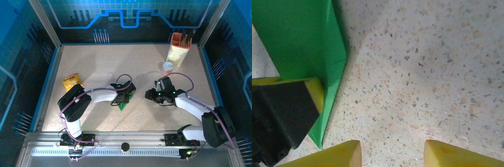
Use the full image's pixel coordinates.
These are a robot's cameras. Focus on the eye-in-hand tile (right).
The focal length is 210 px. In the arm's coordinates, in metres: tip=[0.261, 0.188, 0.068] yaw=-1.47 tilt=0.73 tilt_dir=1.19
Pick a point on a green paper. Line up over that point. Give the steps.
Green paper: pixel (296, 21)
Where the gripper would land: (448, 113)
Offset right in the image ≈ -0.150 m
Offset up in the image ≈ 0.068 m
Image right, in the arm's axes = (cos(yaw), sin(yaw)) = (cos(-1.47), sin(-1.47)) = (0.101, -0.995)
Image up, in the arm's axes = (-sin(yaw), cos(yaw)) = (0.995, 0.101)
Move = offset right × image right + offset up × image up = -0.150 × (0.101, -0.995) + 0.068 × (0.995, 0.101) = (0.053, 0.156) m
Target = tip + move = (0.261, 0.188) + (0.053, 0.156) = (0.314, 0.344) m
Distance to move = √(0.053² + 0.156²) = 0.165 m
Lined up to begin with (within 0.02 m)? 0.165 ≥ 0.02, so no
